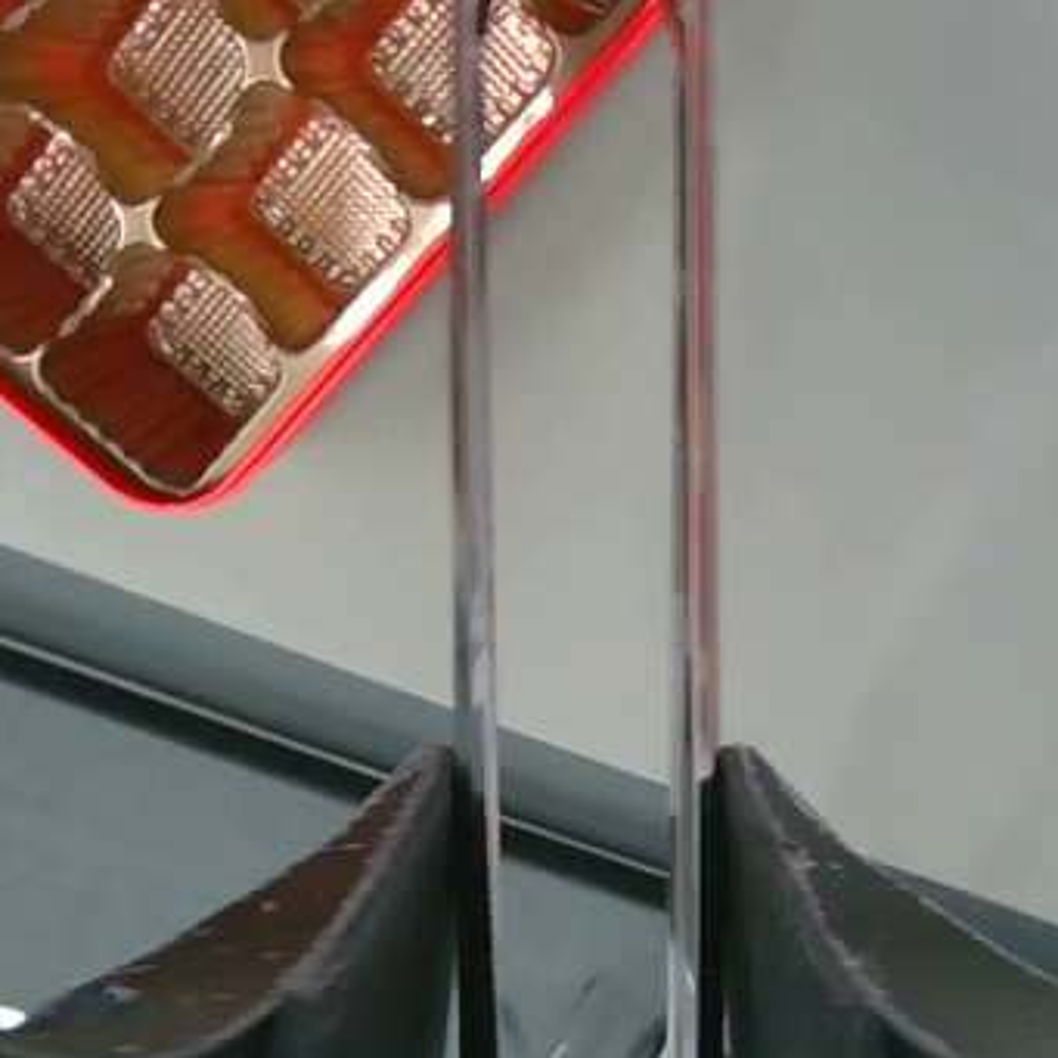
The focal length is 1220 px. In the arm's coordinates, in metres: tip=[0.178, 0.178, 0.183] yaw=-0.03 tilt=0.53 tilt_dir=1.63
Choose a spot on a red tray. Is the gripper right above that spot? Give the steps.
Red tray: at (100, 103)
Going straight down, the gripper lands at: (634, 451)
Error right in the image ≈ -0.121 m
Error up in the image ≈ 0.081 m
Image right, in the arm's axes = (cos(yaw), sin(yaw)) = (cos(-0.03), sin(-0.03)) = (1.000, -0.030)
Image up, in the arm's axes = (-sin(yaw), cos(yaw)) = (0.030, 1.000)
Move = error right × image right + error up × image up = -0.121 × (1.000, -0.030) + 0.081 × (0.030, 1.000) = (-0.119, 0.085) m
Goal = tip + move = (0.178, 0.178) + (-0.119, 0.085) = (0.059, 0.263) m
Length of the move = √((-0.119)² + 0.085²) = 0.146 m
Lined up (within 0.02 m)? 0.146 ≥ 0.02, so no
